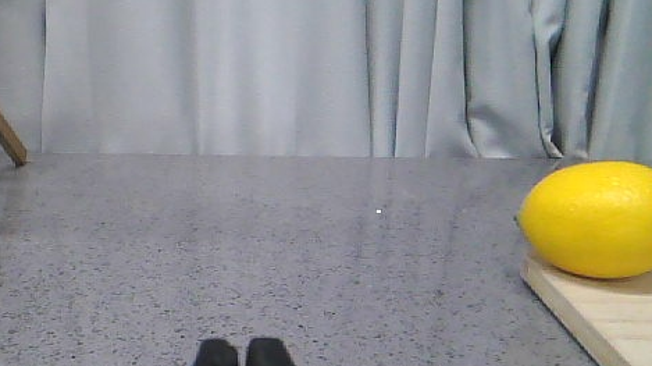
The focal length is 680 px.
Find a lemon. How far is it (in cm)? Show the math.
Position in the image: (595, 219)
Opposite edges: (601, 162), (601, 277)
Size in the image = 277 - 162 = 115 px
Actual size ≈ 6.4 cm
Distance = focal length · actual size / size in the image = 680 · 6.4 / 115 = 37.8 cm
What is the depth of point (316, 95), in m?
0.759
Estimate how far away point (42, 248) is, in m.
0.502
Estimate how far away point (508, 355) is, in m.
0.352
